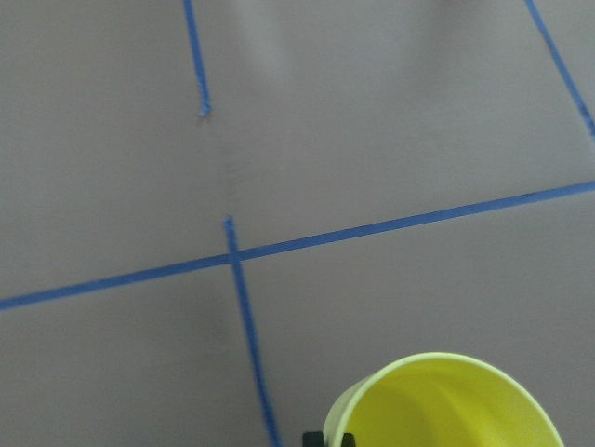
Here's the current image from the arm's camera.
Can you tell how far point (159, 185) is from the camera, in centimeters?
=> 41.2 cm from the camera.
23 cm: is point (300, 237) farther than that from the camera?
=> yes
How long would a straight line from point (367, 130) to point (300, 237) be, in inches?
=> Straight line: 5.2 in.
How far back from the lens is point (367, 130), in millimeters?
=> Around 438 mm.
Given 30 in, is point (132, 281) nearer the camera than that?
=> yes
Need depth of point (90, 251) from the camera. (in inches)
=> Point (90, 251) sits about 15.4 in away.
